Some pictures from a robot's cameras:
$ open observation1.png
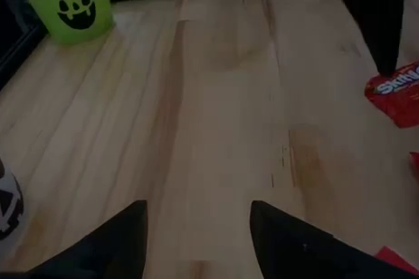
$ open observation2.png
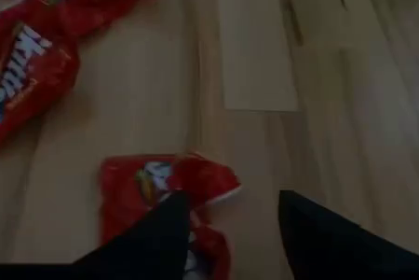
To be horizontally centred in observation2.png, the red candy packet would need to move right.
